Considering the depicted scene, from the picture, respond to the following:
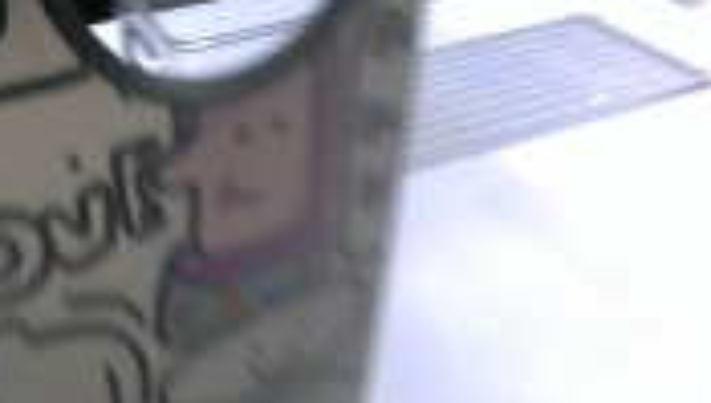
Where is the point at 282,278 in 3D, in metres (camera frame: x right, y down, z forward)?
(-0.013, 0.014, 0.159)

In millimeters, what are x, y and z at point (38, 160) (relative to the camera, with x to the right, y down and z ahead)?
(-43, -6, 116)

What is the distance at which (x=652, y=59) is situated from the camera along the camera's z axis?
16.39 inches

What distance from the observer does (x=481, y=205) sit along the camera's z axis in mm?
333

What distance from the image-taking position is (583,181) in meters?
0.347

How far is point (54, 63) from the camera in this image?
0.112 metres

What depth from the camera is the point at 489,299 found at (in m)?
0.288

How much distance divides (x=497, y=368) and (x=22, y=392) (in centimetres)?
16.0

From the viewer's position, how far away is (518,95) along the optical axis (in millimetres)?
394

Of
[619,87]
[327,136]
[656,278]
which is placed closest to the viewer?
[327,136]

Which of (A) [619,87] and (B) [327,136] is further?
(A) [619,87]

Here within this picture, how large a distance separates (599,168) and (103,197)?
0.262 metres

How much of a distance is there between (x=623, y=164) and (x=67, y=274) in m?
0.271

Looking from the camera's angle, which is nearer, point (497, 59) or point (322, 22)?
point (322, 22)

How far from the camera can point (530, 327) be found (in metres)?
0.276

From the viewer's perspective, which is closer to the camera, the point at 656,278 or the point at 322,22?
the point at 322,22

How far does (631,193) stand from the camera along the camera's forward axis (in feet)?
1.112

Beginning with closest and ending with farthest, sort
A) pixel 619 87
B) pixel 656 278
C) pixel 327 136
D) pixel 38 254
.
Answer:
pixel 38 254, pixel 327 136, pixel 656 278, pixel 619 87

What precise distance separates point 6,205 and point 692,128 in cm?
32.3

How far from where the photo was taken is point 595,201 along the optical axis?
1.096 feet

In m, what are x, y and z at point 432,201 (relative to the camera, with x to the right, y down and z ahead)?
(0.028, 0.000, 0.335)

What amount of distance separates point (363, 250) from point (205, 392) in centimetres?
4.0

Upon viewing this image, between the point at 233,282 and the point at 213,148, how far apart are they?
0.089 ft
